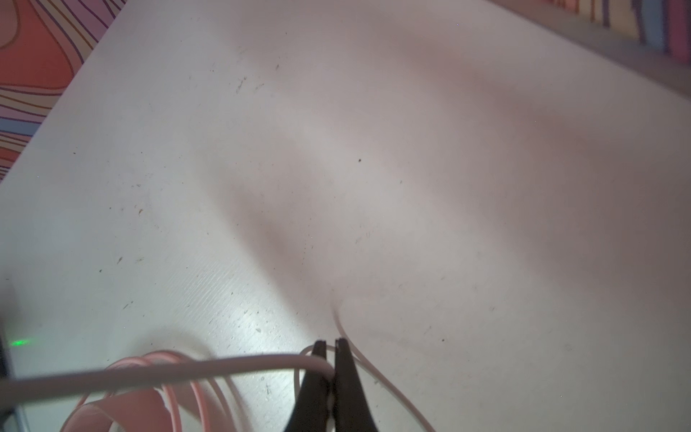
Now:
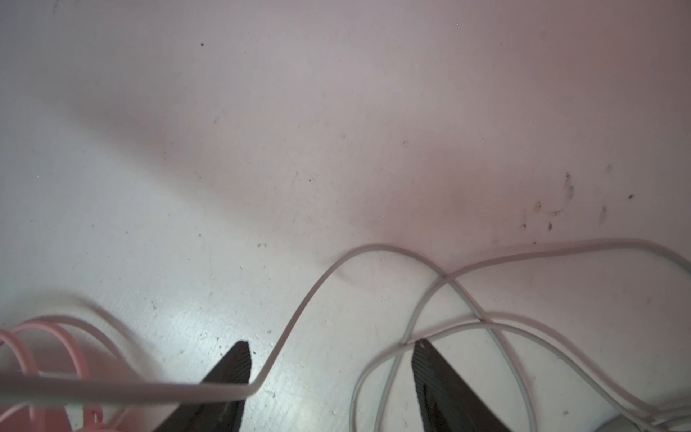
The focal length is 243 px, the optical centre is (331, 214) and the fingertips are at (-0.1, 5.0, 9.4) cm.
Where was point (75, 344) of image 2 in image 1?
[200, 392]
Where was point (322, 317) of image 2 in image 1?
out of view
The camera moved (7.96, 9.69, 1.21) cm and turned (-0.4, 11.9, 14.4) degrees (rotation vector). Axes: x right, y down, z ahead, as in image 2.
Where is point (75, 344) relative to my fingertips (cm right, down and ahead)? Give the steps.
In image 1: (200, 392)
Lens distortion: small
Corrected for the turn = (200, 392) rotated by (0.4, -11.9, -14.4) degrees = (185, 449)
Parallax in x = 185 - 75 = 110 px
Pixels from centre = 185 - 331 = -146 px
Depth = (focal length · move right - pixels from centre · move ahead) / parallax = (243 · 7.96 - (-146) · 1.21) / 110 = (1934.28 - (-176.66)) / 110 = 2110.94 / 110 = 19.2 cm
Right of the camera ≈ -20.3 cm
Down from the camera ≈ 9.7 cm
Offset = (right, down, depth) - fingertips = (-20.3, 9.7, 19.2) - (-0.1, 5.0, 9.4) = (-20.2, 4.7, 9.8) cm
Is that point where the fingertips would close? no
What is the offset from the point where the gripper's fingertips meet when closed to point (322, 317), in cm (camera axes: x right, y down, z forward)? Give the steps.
In image 1: out of view, so can't triangulate
Depth by eye ≈ 18.5 cm
Right of the camera ≈ -0.7 cm
Down from the camera ≈ 7.4 cm
Offset = (right, down, depth) - fingertips = (-0.7, 7.4, 18.5) - (-0.1, 5.0, 9.4) = (-0.6, 2.4, 9.1) cm
Is that point where the fingertips would close? no
